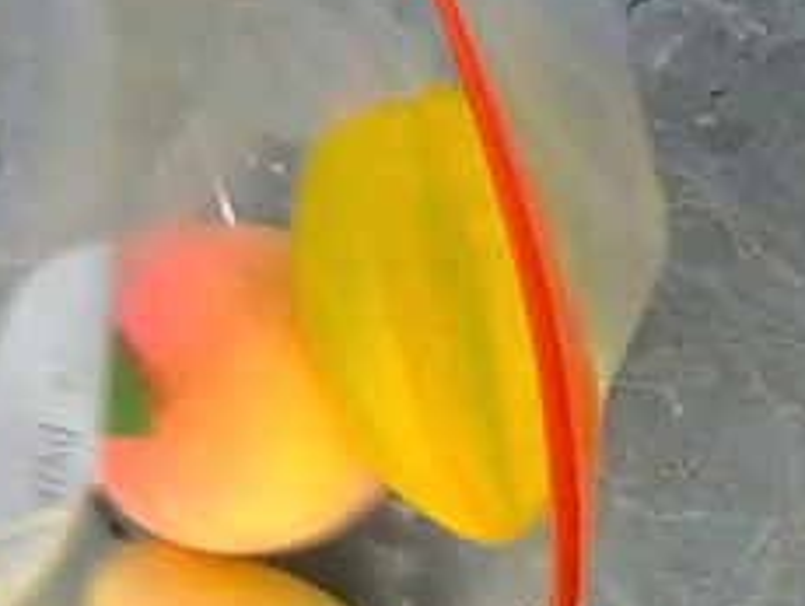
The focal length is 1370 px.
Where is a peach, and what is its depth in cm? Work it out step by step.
Location: (232, 457)
Edge pixels: (112, 429), (306, 357)
Apparent span = sqrt((306 - 112)^2 + (429 - 357)^2) = 207 px
Actual span ≈ 4.7 cm
Distance from the camera = focal length * actual span / apparent span = 1370 * 4.7 / 207 = 31.1 cm
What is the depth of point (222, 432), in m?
0.29
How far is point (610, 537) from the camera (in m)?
0.36
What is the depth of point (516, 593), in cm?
36.1
